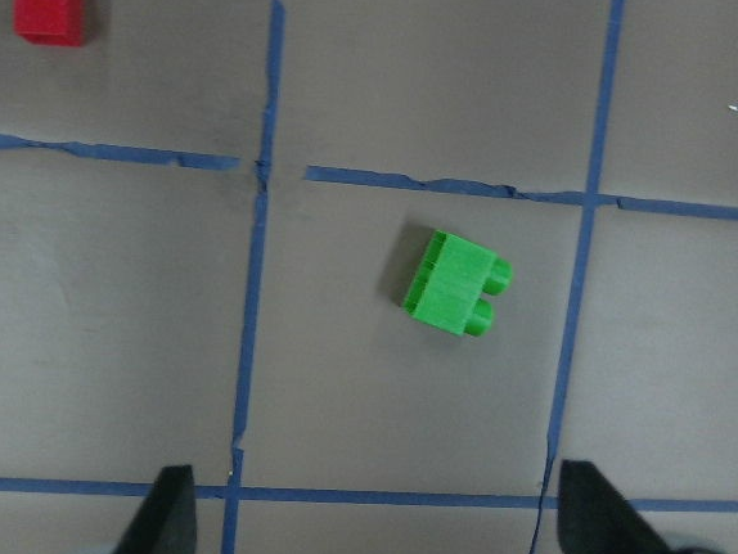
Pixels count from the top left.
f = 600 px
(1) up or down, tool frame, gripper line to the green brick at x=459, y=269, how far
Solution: up by 2.6cm
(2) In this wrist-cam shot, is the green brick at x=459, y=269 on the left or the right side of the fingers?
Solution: right
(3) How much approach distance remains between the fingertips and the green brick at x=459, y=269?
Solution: 24.5cm
